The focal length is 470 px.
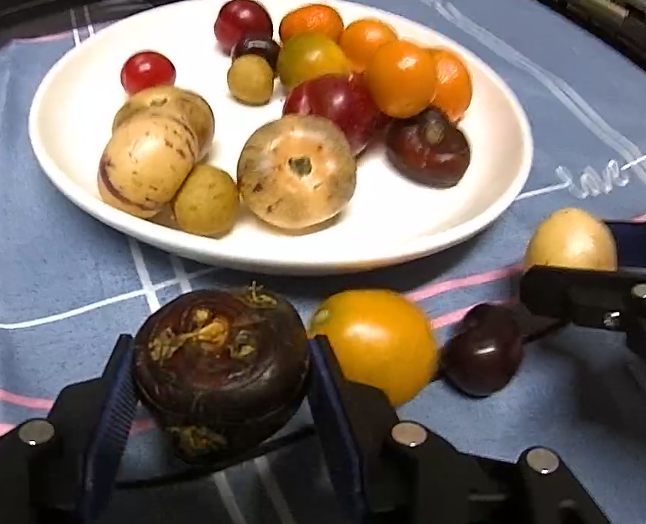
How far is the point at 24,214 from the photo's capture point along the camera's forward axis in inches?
6.92

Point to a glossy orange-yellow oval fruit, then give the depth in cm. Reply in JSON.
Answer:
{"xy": [376, 345], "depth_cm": 12.9}

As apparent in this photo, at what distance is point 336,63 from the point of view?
0.757ft

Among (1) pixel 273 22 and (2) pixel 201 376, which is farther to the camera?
(1) pixel 273 22

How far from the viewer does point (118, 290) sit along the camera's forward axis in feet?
0.532

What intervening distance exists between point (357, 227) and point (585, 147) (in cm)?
18.8

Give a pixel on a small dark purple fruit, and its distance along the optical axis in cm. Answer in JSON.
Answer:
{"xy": [485, 348], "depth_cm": 14.6}

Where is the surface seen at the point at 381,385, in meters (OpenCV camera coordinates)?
(0.018, 0.035, 0.129)

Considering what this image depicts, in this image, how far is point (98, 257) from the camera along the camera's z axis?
0.170 metres

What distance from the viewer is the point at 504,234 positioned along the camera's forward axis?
21.0cm

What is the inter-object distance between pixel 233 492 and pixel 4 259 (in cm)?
13.3

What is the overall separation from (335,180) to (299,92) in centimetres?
5.1

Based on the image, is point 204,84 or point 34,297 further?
point 204,84

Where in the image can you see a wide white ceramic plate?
(86, 172)

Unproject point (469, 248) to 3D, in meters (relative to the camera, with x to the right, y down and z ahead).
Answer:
(0.066, -0.005, 0.202)

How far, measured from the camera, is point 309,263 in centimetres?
13.9

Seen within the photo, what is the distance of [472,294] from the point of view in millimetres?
185

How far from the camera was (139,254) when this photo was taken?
17.2 cm

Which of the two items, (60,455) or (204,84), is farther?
(204,84)

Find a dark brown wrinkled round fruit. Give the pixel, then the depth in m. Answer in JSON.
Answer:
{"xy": [221, 367], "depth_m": 0.101}

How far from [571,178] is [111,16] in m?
0.378
